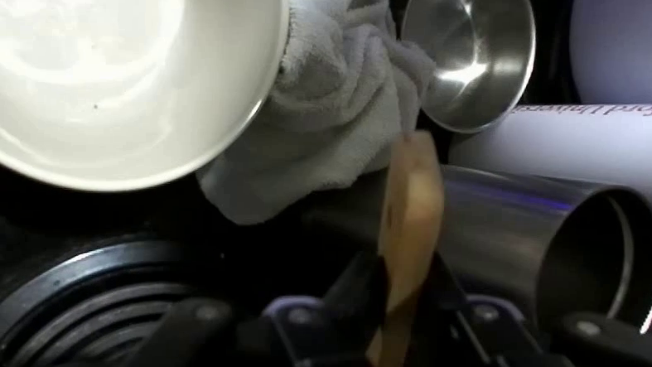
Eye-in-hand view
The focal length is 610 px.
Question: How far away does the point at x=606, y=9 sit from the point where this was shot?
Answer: About 433 mm

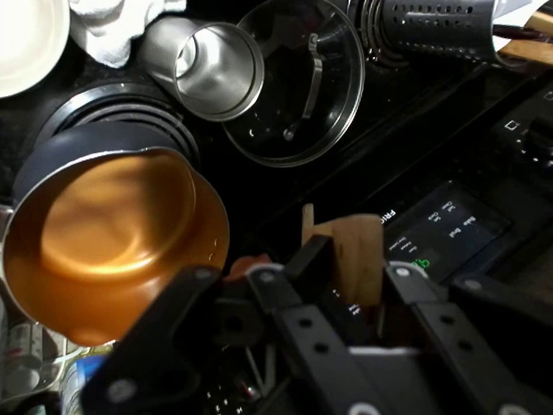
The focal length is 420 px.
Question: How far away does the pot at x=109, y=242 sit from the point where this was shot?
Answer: About 500 mm

